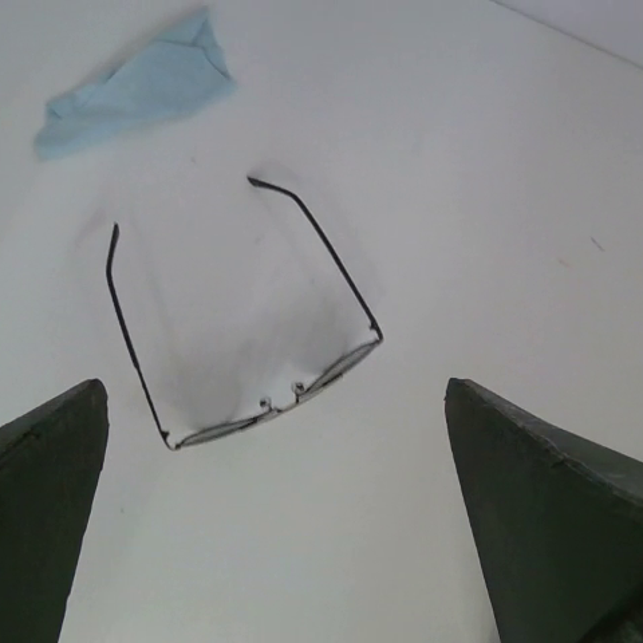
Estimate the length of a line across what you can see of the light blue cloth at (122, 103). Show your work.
Physical size ~ 14.7 cm
Opposite edges: (38, 151), (220, 48)
Apparent size = sqrt((220 - 38)**2 + (151 - 48)**2) = 209 px
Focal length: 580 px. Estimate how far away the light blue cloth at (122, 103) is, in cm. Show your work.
Distance = focal length * physical size / apparent size = 580 * 14.7 / 209 = 40.8 cm
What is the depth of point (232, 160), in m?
0.401
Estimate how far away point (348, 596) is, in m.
0.365
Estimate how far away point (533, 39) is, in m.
0.441
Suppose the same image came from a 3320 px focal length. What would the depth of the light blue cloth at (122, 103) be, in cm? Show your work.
Distance = focal length * physical size / apparent size = 3320 * 14.7 / 209 = 233.5 cm
